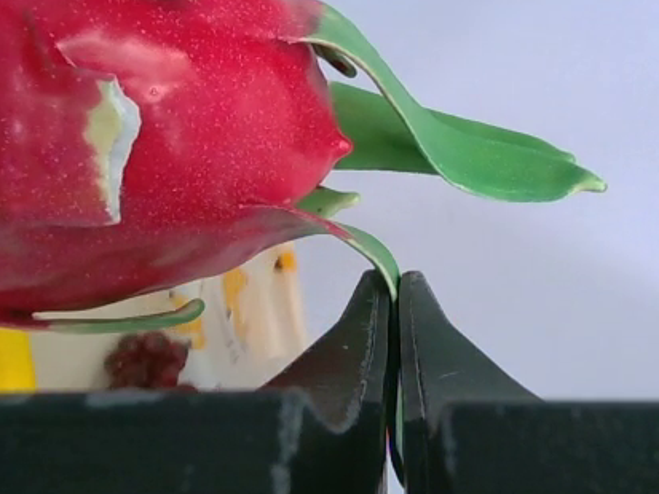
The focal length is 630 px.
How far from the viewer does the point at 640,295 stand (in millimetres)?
499

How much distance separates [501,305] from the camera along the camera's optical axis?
1.822ft

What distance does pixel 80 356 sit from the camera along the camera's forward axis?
47.8 cm

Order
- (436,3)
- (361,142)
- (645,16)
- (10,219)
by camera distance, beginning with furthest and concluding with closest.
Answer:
(436,3)
(645,16)
(361,142)
(10,219)

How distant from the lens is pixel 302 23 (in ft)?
0.378

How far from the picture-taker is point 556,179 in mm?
150

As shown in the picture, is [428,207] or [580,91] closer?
[580,91]

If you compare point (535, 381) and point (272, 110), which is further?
point (535, 381)

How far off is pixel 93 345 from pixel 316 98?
41.9 cm

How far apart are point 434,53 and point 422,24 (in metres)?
0.029

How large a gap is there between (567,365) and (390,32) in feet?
1.115

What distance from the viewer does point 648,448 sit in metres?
0.031

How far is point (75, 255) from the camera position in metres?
0.111

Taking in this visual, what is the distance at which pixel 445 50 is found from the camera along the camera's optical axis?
543 mm

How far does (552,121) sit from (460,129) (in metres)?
0.400

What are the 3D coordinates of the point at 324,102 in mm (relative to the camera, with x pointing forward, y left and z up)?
(124, 1, 29)

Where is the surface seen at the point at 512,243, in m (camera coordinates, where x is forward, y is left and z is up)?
(0.542, -0.160, 0.005)

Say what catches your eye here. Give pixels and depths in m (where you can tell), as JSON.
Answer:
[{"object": "bag", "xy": [251, 300]}, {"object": "red dragon fruit", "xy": [91, 98], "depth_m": 0.098}]
